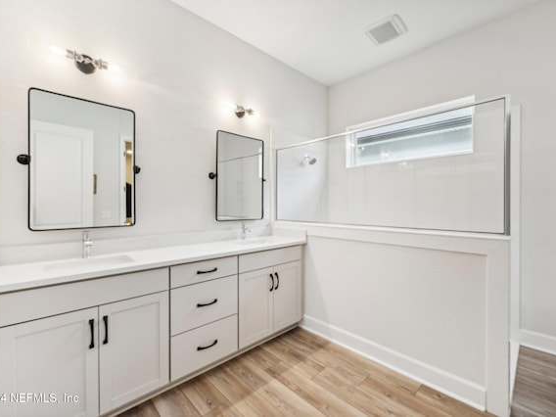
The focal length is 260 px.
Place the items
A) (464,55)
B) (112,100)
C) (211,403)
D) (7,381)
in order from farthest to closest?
(464,55), (112,100), (211,403), (7,381)

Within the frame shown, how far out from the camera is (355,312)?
7.37ft

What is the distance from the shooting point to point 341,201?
256cm

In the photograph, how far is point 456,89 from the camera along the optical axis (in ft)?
8.84

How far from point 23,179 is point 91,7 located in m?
1.27

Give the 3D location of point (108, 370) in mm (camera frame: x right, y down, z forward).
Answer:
(-919, 878, 1459)

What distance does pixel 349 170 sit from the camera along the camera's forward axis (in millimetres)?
2529

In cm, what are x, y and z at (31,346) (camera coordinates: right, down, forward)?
(-115, 64, 126)

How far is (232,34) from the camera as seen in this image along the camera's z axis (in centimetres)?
267

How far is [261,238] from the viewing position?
281cm

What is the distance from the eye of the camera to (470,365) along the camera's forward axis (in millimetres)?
1644

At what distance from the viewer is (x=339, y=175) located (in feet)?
8.64

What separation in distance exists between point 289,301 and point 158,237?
50.9 inches

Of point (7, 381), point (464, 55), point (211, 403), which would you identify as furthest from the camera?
point (464, 55)

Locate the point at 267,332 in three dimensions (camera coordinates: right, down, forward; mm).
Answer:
(-85, 1066, 2285)

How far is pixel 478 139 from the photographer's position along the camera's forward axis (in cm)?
179

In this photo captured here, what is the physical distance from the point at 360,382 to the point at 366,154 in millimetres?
1841

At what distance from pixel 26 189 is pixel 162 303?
3.52 feet

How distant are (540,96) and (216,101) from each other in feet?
9.38

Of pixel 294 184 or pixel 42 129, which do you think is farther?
pixel 294 184

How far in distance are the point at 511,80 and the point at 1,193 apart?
3.95m

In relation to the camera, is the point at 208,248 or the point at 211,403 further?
the point at 208,248

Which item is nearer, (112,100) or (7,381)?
(7,381)
